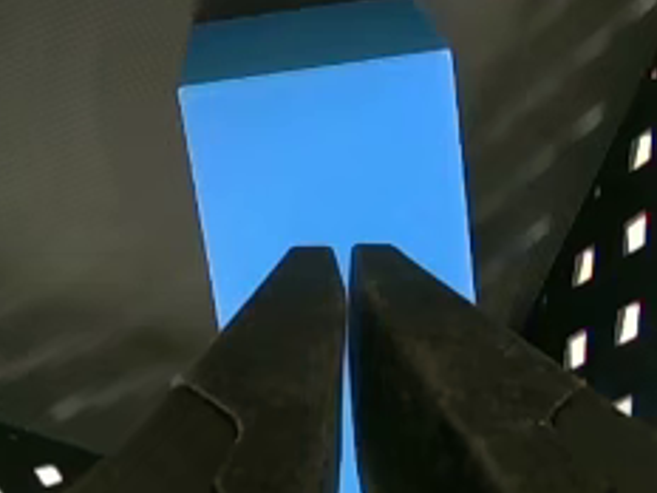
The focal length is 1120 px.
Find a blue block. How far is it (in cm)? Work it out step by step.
Position in the image: (318, 111)
Edge pixels: (193, 173), (460, 145)
Span in pixels = sqrt((460 - 193)^2 + (173 - 145)^2) = 268 px
Real span ≈ 3.9 cm
Depth = focal length * real span / span in pixels = 1120 * 3.9 / 268 = 16.3 cm
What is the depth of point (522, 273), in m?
0.212
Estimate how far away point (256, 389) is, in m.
0.072
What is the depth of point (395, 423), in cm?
8.1
